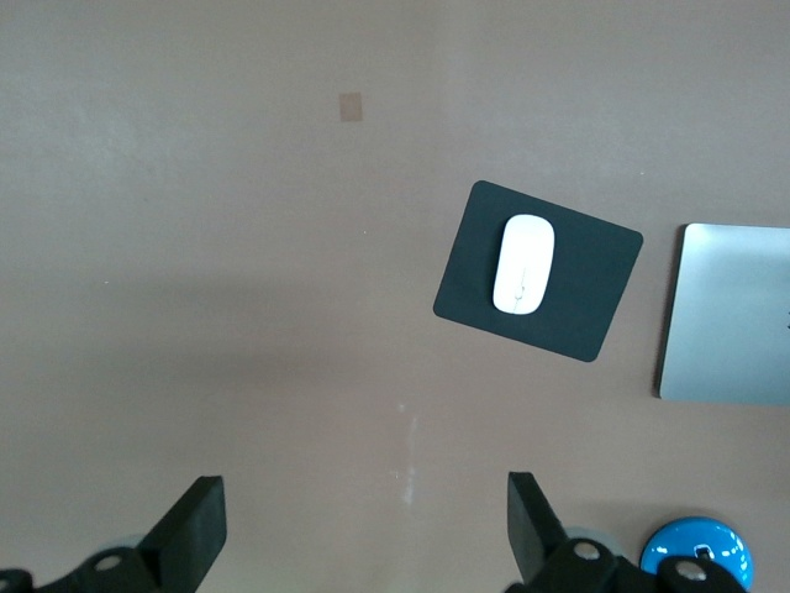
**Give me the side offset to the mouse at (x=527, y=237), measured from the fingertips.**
right 15.1 cm

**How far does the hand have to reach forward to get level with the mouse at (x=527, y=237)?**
approx. 37.2 cm

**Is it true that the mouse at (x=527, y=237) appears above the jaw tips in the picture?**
yes

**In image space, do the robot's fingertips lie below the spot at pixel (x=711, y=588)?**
no

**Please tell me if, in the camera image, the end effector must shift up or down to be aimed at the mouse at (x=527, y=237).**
up

